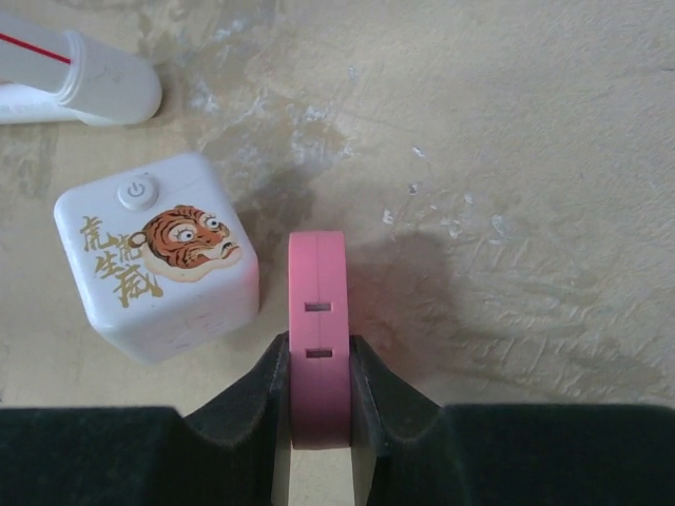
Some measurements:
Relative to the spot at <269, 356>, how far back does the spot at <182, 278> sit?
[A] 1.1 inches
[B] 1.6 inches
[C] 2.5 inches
A
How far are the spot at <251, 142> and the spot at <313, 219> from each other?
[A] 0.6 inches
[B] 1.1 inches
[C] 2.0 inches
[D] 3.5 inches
C
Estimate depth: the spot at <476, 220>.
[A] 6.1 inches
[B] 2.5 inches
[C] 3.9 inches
A
